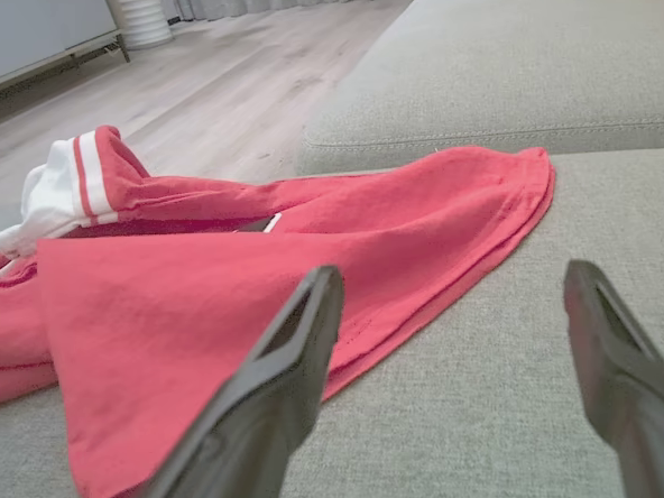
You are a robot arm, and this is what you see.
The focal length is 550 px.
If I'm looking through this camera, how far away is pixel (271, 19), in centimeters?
340.2 cm.

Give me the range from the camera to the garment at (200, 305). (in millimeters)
It's about 246 mm away.

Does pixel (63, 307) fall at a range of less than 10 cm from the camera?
no

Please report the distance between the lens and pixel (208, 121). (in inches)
About 73.7 in from the camera.

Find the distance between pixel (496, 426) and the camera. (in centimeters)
Close to 18.3 cm.

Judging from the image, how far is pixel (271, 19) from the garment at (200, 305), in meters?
Somewhere around 3.465 m.

